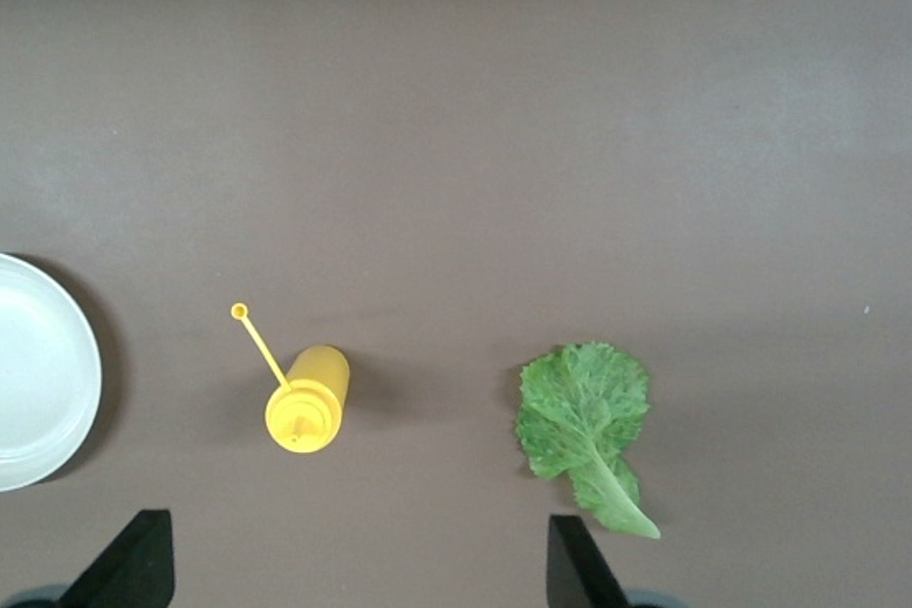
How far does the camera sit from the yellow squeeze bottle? That's 15.4in.
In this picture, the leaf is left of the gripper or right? Right, as far as I can tell.
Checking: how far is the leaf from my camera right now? Its depth is about 20.7in.
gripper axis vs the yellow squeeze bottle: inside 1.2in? no
